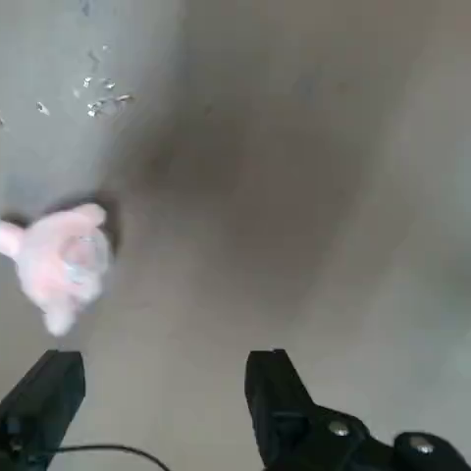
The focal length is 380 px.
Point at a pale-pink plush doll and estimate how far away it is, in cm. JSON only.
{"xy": [62, 254], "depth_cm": 27.7}
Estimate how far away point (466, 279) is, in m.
0.443
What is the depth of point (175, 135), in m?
0.330
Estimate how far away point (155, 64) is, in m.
0.308
